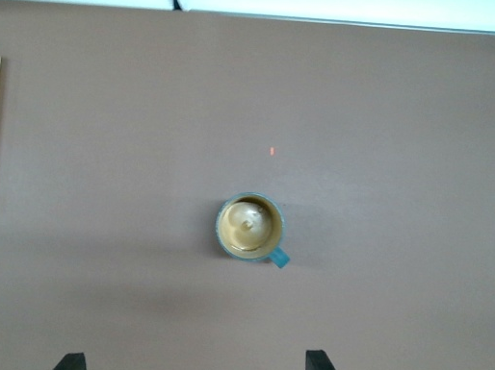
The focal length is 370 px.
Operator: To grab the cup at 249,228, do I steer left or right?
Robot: right
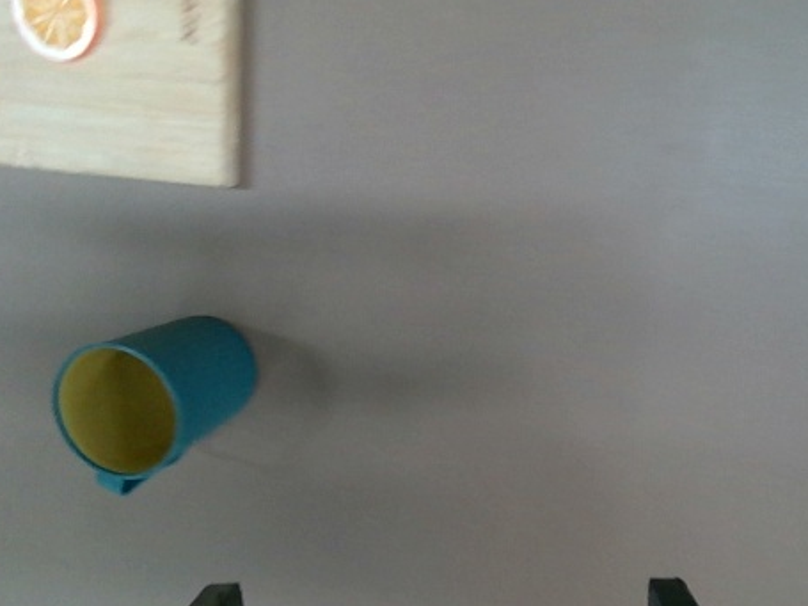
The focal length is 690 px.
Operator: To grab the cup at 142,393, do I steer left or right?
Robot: left
